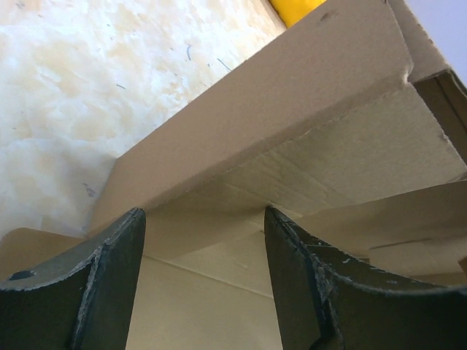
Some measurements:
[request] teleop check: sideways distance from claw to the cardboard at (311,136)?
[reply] 1.4 inches to the right
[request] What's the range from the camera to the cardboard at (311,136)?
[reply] 4.0 inches
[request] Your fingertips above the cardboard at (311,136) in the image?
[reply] no
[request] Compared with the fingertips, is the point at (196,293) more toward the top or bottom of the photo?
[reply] bottom
